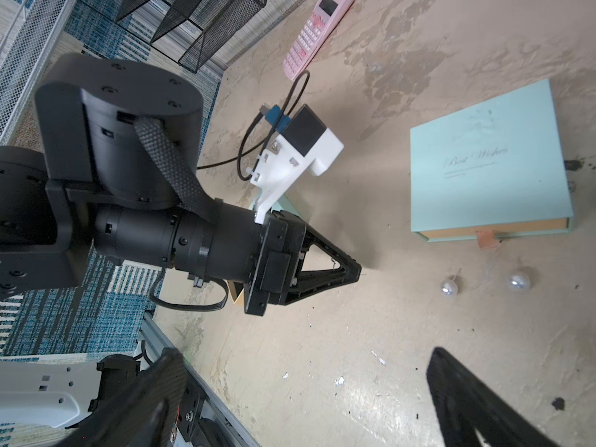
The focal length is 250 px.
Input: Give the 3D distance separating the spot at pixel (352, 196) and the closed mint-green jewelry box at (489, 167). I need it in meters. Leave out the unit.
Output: 0.145
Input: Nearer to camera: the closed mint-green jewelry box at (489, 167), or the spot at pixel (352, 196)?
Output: closed mint-green jewelry box at (489, 167)
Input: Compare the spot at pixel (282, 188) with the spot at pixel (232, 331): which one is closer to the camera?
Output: spot at pixel (282, 188)
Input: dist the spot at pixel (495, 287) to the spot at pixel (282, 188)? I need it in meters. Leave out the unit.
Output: 0.178
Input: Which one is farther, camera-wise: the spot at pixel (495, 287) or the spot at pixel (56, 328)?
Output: spot at pixel (56, 328)
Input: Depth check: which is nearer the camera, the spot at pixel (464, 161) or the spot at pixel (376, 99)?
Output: spot at pixel (464, 161)
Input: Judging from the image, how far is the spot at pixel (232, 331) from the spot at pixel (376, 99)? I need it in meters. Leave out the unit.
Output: 0.384
